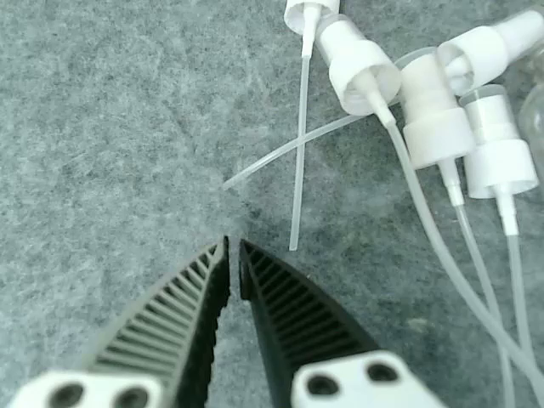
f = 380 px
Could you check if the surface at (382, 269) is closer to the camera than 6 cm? No.
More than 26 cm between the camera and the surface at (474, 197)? No.
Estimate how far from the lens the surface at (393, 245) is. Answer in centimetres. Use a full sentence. Seen from the camera, the surface at (393, 245) lies at a depth of 14.0 cm.
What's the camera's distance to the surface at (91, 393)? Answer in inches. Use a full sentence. The z-distance from the camera to the surface at (91, 393) is 2.8 in.
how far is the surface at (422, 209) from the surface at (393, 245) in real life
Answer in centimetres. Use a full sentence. A string stretched from the surface at (393, 245) to the surface at (422, 209) would measure 1.7 cm.
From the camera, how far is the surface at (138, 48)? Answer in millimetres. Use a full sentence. The surface at (138, 48) has a depth from the camera of 163 mm.
